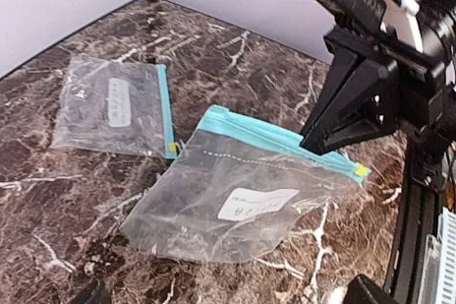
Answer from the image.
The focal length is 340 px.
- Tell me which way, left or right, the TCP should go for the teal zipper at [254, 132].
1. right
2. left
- 1. right
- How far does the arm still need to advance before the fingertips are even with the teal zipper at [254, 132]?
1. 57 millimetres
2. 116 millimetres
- 2. 116 millimetres
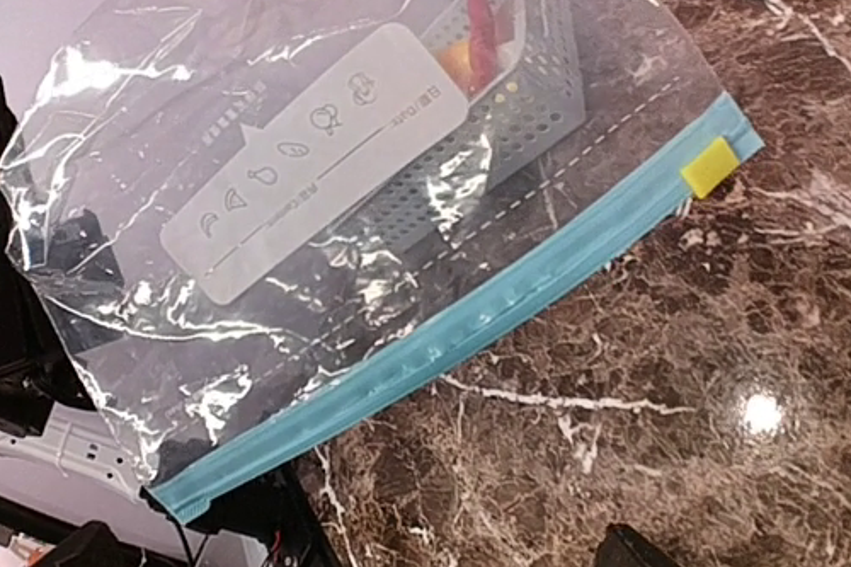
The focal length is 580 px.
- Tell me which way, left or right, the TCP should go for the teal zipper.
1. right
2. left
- 1. right
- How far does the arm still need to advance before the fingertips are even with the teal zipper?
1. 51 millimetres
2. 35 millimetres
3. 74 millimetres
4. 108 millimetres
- 1. 51 millimetres
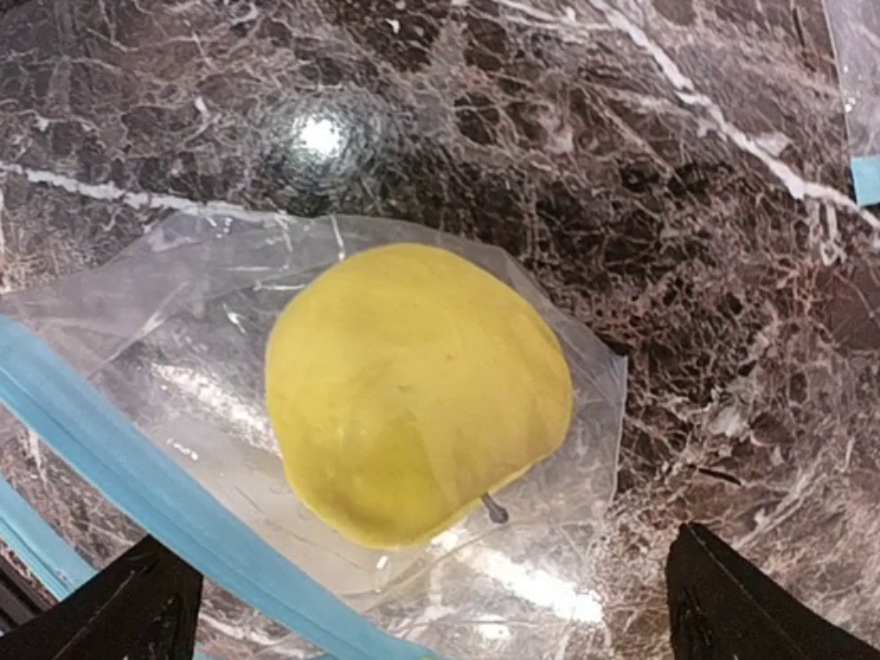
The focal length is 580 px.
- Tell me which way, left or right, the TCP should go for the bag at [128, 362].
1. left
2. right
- 1. left
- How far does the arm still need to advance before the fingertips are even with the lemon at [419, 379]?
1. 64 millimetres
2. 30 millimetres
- 2. 30 millimetres
